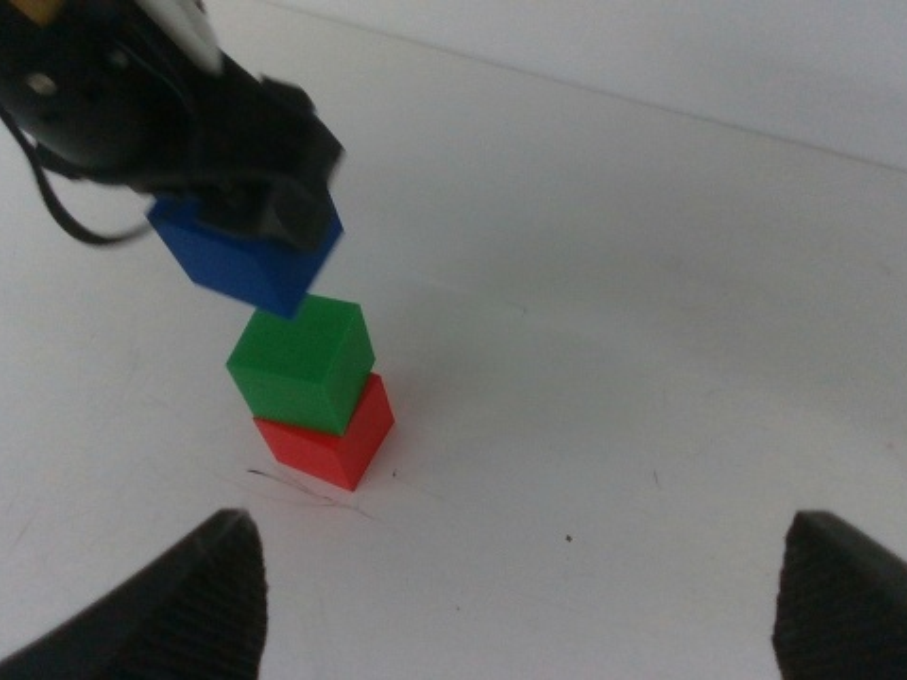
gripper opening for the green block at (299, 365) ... 6.8 cm
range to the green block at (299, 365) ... 40.4 cm
